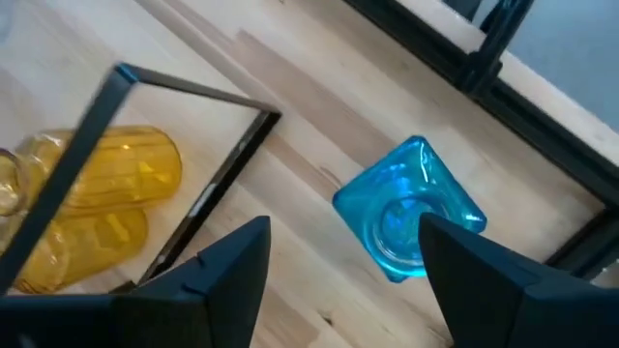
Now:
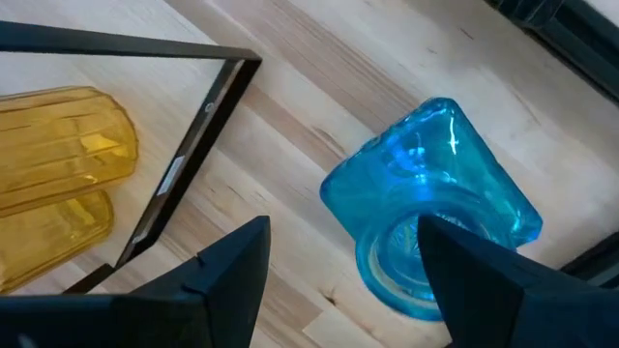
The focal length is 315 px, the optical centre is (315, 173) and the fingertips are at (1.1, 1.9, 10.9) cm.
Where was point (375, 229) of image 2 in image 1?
[373, 219]
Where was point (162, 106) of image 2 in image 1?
[205, 143]
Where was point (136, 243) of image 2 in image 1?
[159, 263]
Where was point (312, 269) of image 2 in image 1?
[313, 291]
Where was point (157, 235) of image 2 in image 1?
[175, 257]
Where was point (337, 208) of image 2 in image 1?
[343, 209]
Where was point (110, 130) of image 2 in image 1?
[162, 158]
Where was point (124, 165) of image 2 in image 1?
[166, 188]
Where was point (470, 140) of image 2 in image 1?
[435, 161]
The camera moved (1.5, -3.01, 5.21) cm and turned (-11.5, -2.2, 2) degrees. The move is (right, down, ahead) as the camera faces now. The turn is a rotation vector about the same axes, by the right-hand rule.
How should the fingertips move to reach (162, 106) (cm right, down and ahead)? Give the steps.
In image 1: (205, 143)
Lens distortion: small
With the camera's turn undone = (205, 143) rotated by (11.5, 2.2, -2) degrees = (212, 82)
Parallax in x = 212 - 162 = 50 px
Pixels from centre = 212 - 315 = -103 px
Depth = (focal length * move right - pixels from centre * move ahead) / parallax = (315 * 1.5 - (-103) * 5.21) / 50 = (472.5 - (-536.63)) / 50 = 1009.13 / 50 = 20.2 cm
Right of the camera = (x - centre x) * depth / focal length = (162 - 315) * 20.2 / 315 = -9.8 cm
Down from the camera = (y - centre y) * depth / focal length = (106 - 173) * 20.2 / 315 = -4.3 cm
From the fingertips = (right, down, depth) - fingertips = (-9.8, -4.3, 20.2) - (1.1, 1.9, 10.9) = (-10.9, -6.2, 9.3) cm
Would closing now pinch that exact spot? no
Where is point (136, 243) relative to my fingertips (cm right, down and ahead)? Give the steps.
In image 1: (159, 263)
Lens distortion: small
With the camera's turn undone = (159, 263) rotated by (11.5, 2.2, -2) degrees = (181, 201)
Parallax in x = 181 - 136 = 45 px
Pixels from centre = 181 - 315 = -134 px
Depth = (focal length * move right - pixels from centre * move ahead) / parallax = (315 * 1.5 - (-134) * 5.21) / 45 = (472.5 - (-698.14)) / 45 = 1170.64 / 45 = 26.0 cm
Right of the camera = (x - centre x) * depth / focal length = (136 - 315) * 26.0 / 315 = -14.8 cm
Down from the camera = (y - centre y) * depth / focal length = (243 - 173) * 26.0 / 315 = 5.8 cm
From the fingertips = (right, down, depth) - fingertips = (-14.8, 5.8, 26.0) - (1.1, 1.9, 10.9) = (-15.9, 3.9, 15.1) cm
Would closing now pinch that exact spot? no
